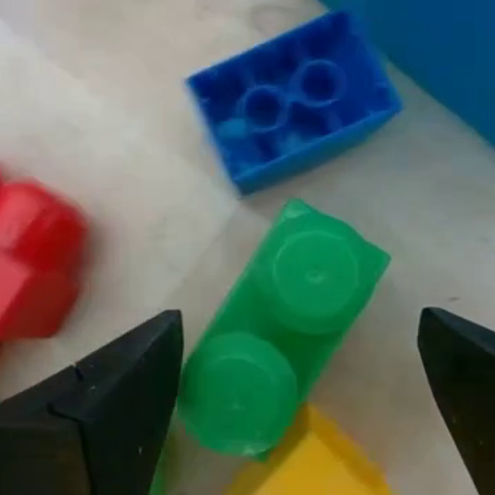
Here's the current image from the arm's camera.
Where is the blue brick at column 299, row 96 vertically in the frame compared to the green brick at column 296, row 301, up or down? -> up
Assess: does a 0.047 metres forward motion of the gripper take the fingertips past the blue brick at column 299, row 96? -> Yes.
